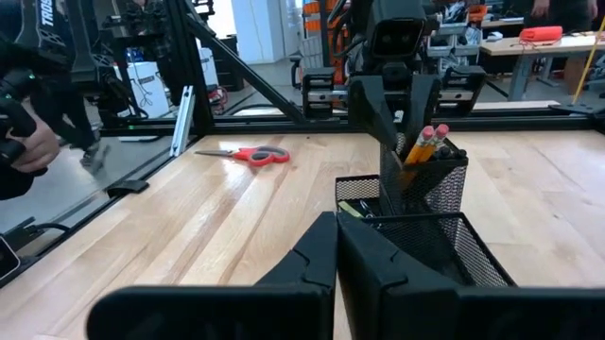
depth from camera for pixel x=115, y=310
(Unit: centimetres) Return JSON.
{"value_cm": 3.5}
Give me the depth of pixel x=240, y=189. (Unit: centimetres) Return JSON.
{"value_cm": 44.5}
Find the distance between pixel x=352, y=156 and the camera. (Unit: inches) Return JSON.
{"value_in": 19.9}
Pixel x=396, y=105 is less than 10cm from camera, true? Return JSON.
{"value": false}
